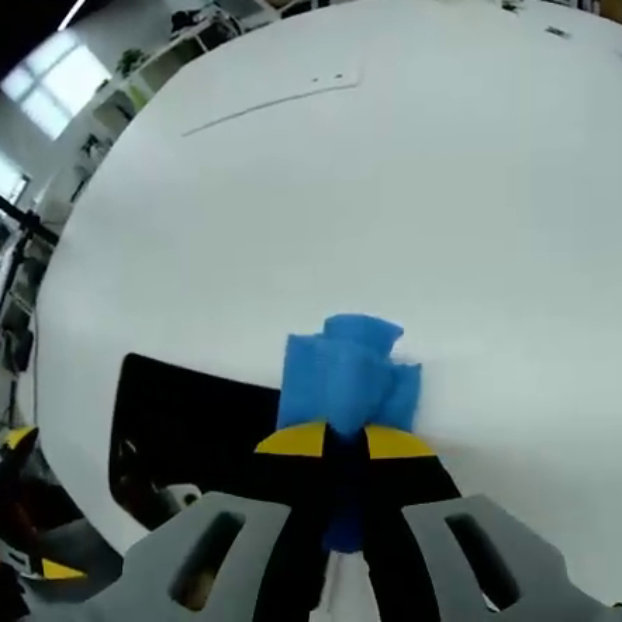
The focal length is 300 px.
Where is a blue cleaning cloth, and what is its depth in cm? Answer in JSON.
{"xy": [344, 382], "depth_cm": 10.6}
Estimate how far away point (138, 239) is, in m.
0.313
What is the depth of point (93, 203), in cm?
46.4
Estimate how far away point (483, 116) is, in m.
0.218
